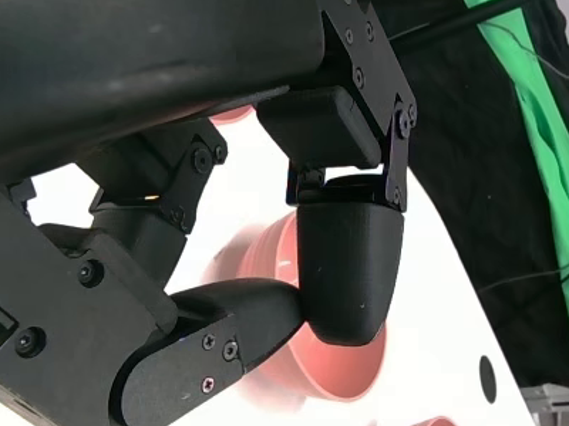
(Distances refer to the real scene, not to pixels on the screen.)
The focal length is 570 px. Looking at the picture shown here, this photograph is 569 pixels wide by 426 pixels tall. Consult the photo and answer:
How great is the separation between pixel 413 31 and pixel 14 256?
2.620 ft

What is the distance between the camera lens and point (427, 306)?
0.575m

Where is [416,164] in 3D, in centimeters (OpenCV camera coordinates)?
(21.9, -8.2, 92.5)

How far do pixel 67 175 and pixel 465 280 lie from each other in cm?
54.1

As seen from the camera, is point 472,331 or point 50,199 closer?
point 50,199

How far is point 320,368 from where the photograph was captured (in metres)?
0.336

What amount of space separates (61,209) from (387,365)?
31.2cm

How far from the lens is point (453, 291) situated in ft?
2.108

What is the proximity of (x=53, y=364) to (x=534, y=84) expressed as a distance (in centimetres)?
89.9

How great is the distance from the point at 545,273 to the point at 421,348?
1.638ft

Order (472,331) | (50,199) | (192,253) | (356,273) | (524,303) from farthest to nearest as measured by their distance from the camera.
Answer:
1. (524,303)
2. (472,331)
3. (192,253)
4. (50,199)
5. (356,273)

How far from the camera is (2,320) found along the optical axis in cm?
7.0

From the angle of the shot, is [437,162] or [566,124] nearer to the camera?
[437,162]

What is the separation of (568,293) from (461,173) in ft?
0.939

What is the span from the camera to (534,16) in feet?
3.227

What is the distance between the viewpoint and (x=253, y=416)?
12.99 inches

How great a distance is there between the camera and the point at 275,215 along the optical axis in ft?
1.297

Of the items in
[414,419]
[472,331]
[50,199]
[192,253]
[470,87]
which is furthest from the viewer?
[470,87]

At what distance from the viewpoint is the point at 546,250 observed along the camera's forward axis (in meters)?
0.903

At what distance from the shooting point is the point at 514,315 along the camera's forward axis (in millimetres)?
998

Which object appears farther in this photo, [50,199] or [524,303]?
[524,303]

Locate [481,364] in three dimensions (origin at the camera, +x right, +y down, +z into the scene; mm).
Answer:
(237, 183, 661)

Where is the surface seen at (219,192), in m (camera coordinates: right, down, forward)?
(-0.039, -0.013, 0.353)
